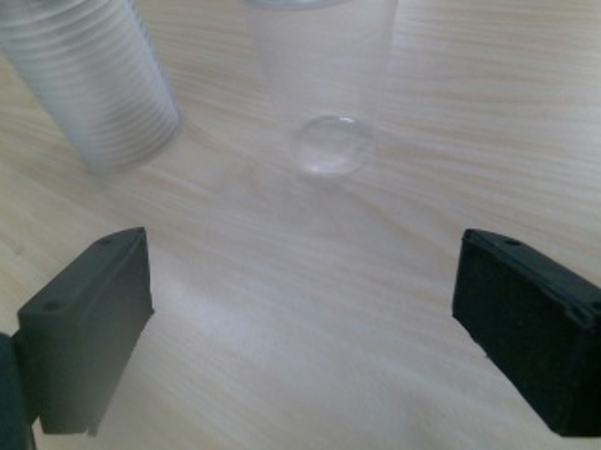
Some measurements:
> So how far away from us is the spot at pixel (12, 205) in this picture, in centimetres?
23cm
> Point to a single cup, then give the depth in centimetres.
(329, 85), 17cm
